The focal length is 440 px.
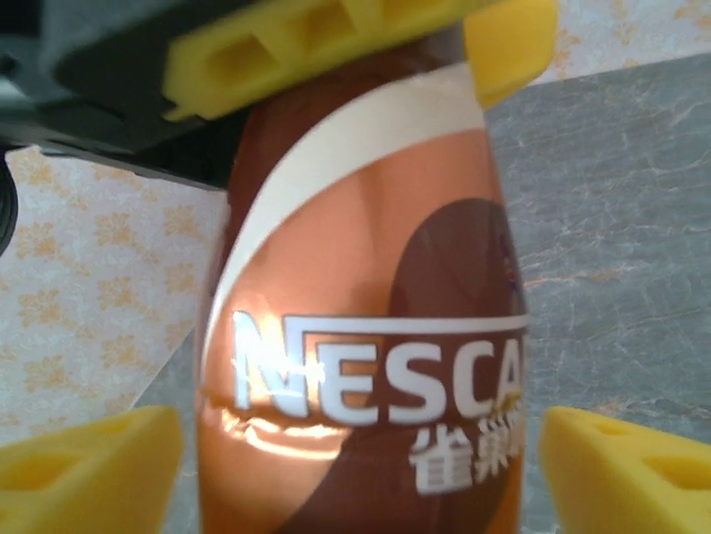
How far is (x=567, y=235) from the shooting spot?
350 mm

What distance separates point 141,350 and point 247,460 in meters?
0.702

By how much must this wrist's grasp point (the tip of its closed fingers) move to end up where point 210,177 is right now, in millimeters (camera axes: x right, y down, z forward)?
(-37, -56, 13)

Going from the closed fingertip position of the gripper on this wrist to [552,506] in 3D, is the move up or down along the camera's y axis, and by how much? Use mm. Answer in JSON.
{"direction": "down", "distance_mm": 102}

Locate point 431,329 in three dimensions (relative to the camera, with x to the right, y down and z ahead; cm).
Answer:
(1.0, 0.9, 6.1)

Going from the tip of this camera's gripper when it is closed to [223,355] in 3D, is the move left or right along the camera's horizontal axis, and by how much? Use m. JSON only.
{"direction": "left", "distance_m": 0.021}

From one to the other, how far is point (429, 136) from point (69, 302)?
68.7cm

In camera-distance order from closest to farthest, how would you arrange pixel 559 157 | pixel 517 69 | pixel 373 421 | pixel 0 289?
pixel 373 421 < pixel 517 69 < pixel 559 157 < pixel 0 289

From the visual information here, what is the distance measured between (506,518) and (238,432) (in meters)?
0.043

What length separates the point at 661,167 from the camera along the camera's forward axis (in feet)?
1.107

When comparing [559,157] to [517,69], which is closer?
[517,69]

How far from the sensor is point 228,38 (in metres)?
0.049

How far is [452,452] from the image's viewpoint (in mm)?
61

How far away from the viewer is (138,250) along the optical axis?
650mm

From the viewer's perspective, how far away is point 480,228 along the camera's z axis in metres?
0.065

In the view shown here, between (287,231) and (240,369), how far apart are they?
0.070ft

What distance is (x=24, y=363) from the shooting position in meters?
0.583

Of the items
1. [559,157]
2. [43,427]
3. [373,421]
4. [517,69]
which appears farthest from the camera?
[43,427]

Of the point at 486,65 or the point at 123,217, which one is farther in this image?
the point at 123,217

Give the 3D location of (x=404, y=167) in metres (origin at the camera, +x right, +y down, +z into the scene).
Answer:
(0.006, -0.014, 0.062)

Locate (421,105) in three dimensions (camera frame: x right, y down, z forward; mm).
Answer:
(9, -23, 64)

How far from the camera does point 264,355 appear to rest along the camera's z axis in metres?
0.062

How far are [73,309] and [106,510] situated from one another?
25.69 inches

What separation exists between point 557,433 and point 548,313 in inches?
9.89

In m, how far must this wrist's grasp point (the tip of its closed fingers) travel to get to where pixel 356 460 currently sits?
0.035

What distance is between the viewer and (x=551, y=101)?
0.470 m

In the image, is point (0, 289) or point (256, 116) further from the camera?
point (0, 289)
